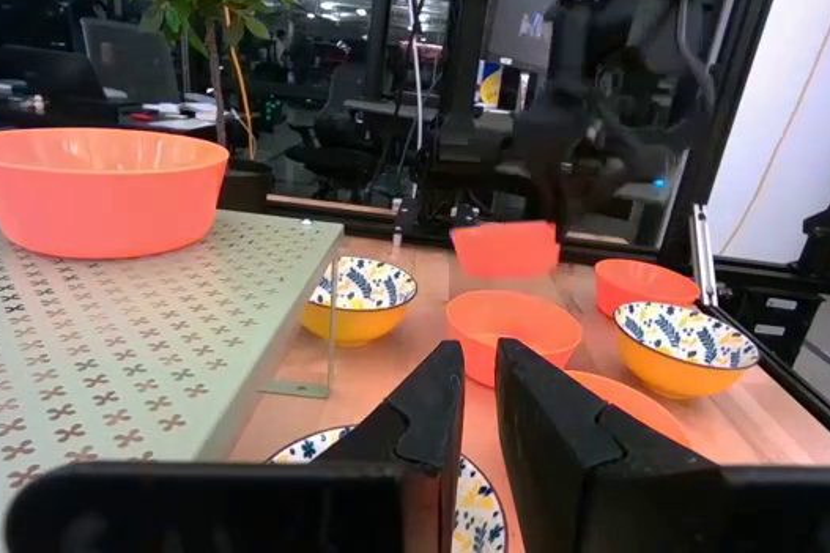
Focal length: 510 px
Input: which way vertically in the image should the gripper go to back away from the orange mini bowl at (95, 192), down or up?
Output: down
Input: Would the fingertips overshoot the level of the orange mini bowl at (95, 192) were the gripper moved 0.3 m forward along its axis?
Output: yes
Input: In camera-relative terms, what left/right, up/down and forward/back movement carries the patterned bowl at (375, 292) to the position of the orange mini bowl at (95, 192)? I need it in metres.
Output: left: 0.100 m / up: 0.054 m / back: 0.250 m
